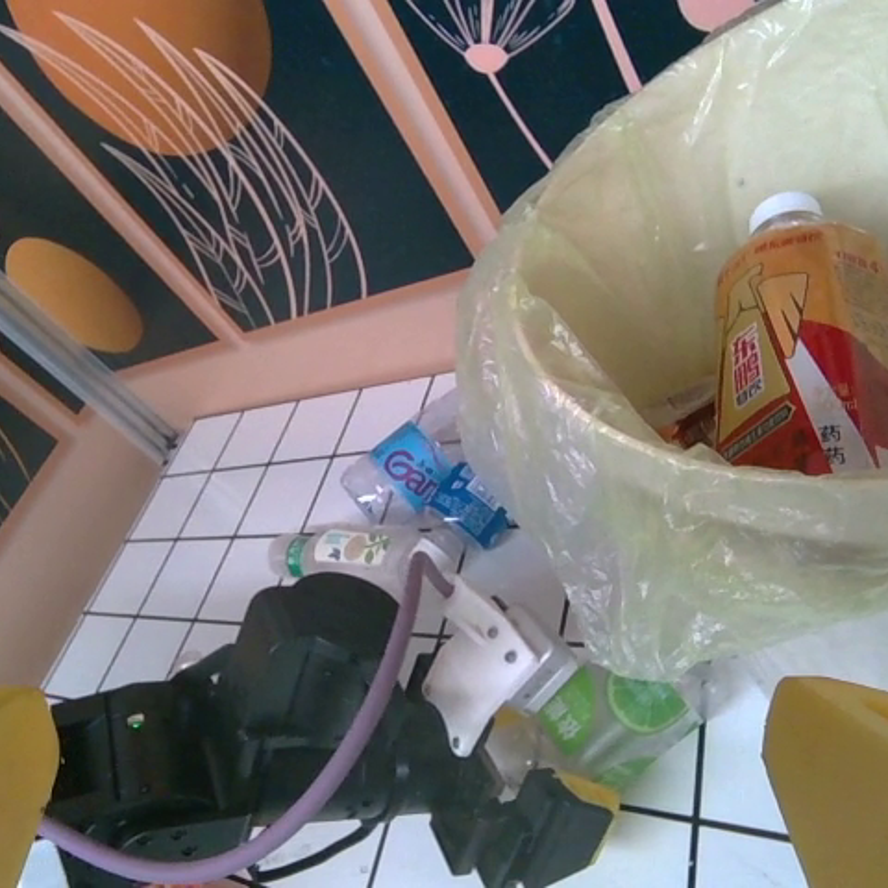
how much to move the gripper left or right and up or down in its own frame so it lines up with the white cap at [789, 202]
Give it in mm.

174 mm right, 28 mm up.

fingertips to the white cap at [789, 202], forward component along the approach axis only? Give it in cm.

27.2 cm.

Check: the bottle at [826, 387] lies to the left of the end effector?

No.

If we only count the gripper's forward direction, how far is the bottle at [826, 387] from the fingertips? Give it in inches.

6.1 in.

